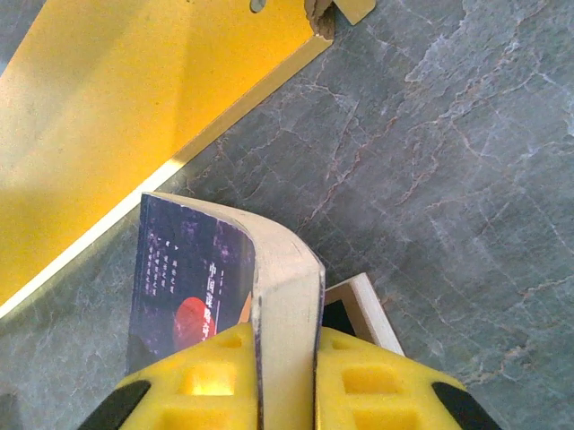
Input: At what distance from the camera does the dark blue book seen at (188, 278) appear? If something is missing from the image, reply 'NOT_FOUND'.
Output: 5.4 inches
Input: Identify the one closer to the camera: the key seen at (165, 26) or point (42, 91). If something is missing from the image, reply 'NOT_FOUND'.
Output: NOT_FOUND
